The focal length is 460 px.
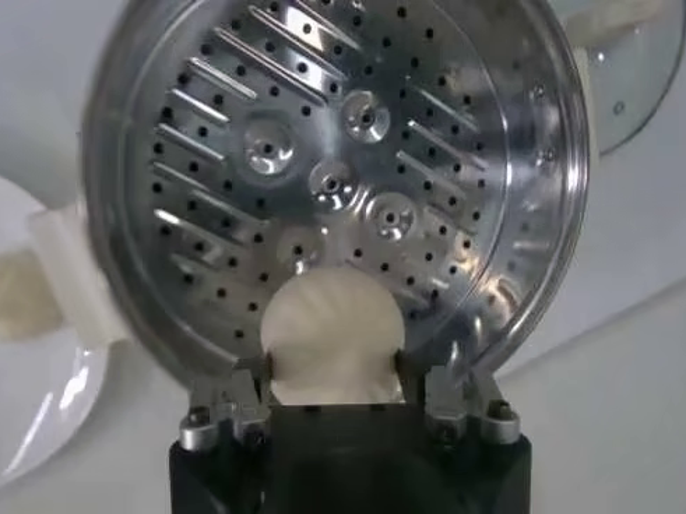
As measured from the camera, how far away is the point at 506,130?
346mm

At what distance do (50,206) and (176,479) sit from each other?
367mm

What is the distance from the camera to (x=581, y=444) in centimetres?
62.7

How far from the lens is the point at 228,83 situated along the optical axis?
0.297m

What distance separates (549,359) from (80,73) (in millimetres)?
617

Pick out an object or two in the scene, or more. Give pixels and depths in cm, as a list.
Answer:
- baozi (333, 335): 22.8 cm

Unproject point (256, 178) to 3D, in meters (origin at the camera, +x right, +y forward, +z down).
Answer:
(-0.059, 0.313, -0.054)

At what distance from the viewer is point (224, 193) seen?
0.309 m

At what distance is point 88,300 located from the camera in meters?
0.251

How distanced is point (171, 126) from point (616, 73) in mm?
511

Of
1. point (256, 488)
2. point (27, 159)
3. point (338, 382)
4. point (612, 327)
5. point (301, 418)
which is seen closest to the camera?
point (256, 488)

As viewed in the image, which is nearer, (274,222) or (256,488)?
(256,488)

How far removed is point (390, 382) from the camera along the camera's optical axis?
0.757 feet

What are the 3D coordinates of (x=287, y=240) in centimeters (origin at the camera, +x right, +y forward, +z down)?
(-4.0, 32.6, -1.1)

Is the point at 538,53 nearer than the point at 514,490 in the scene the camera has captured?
No

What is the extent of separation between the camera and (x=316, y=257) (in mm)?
333

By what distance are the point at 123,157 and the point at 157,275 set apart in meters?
0.079

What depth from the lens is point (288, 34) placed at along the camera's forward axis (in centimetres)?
30.2
